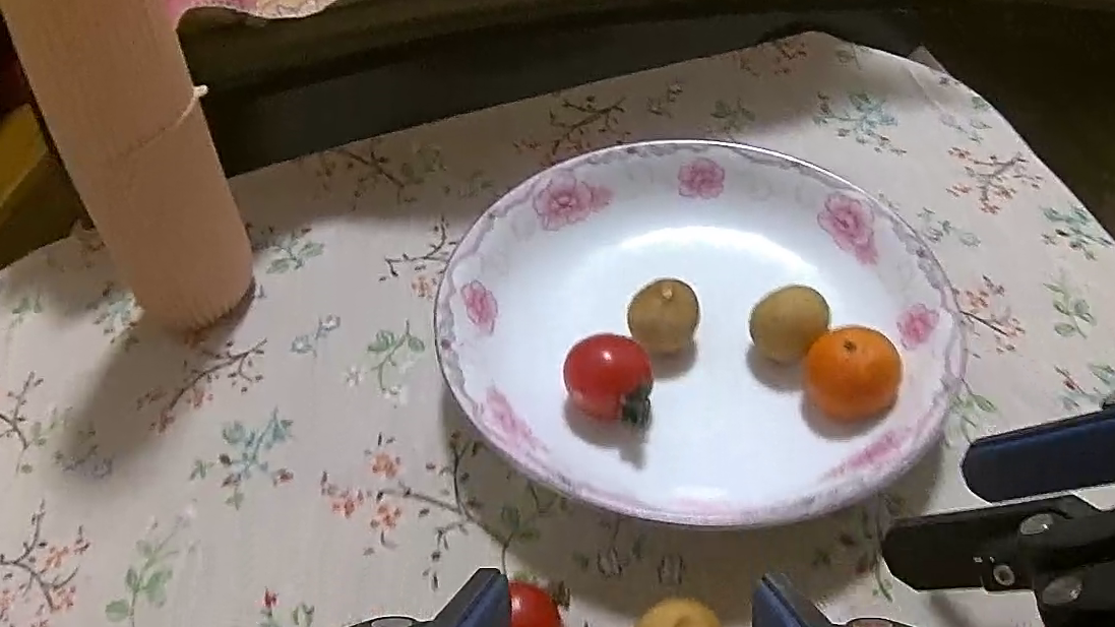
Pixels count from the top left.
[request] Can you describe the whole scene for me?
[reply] A round, shallow dish with a flowered rim sits on a table covered in a floral print, with small red, orange and brownish-green fruits in it. More small round items are partly visible at the bottom edge, near dark gripper parts. A tall pale pink cylinder stands on the left.
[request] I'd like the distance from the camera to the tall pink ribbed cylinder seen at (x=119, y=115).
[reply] Somewhere near 7.8 inches.
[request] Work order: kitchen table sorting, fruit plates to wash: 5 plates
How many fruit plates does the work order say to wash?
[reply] The work order says to wash 5 plates.
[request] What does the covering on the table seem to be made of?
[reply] It seems to be made of printed fabric.
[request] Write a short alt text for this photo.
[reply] A white plate with pink flowers holds a few small round fruits on a flowery cloth, with gripper parts at the edge of the view.
